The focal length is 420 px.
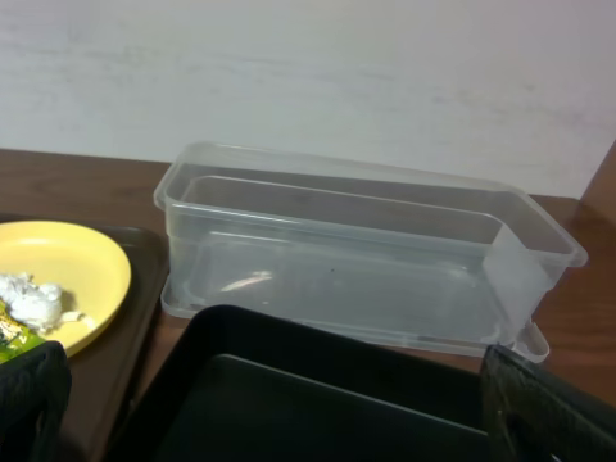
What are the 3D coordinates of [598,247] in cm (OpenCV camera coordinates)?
(37.5, 2.1, 57.4)

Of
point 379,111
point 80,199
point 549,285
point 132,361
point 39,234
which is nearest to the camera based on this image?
point 132,361

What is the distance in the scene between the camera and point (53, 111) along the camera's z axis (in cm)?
53.6

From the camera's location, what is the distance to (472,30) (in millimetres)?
552

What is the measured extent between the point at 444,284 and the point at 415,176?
0.118 metres

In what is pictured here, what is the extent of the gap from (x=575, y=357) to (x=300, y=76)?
0.432 m

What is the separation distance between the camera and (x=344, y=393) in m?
0.297

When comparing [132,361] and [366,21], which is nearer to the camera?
[132,361]

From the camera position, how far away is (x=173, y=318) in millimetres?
330

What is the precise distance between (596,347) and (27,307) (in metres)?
0.477

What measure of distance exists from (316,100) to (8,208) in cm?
40.1

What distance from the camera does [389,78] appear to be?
57.0 cm

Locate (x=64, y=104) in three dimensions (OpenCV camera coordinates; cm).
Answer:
(-33.0, -17.2, 53.3)

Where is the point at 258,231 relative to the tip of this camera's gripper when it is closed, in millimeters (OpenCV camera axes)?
(-26, -34, 201)

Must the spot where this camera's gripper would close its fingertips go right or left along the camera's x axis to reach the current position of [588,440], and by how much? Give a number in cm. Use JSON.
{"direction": "right", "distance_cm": 5.1}

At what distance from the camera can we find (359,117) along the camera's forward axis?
0.593 m

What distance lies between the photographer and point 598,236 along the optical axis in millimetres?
602

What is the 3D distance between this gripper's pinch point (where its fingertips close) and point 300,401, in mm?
208

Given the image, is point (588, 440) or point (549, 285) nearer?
point (588, 440)

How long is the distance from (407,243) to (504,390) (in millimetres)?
217

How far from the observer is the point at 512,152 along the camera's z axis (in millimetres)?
646

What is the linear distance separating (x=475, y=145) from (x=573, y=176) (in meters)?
0.175

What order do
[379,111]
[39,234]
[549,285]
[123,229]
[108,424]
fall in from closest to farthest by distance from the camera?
[108,424], [549,285], [39,234], [123,229], [379,111]

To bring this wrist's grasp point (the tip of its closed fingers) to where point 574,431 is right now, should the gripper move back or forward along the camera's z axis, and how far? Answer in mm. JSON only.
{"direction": "back", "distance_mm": 26}

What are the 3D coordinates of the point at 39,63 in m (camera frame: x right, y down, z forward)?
(-0.348, -0.217, 0.504)

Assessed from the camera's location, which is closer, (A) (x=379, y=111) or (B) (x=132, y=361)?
(B) (x=132, y=361)

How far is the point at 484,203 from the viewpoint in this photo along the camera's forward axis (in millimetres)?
419
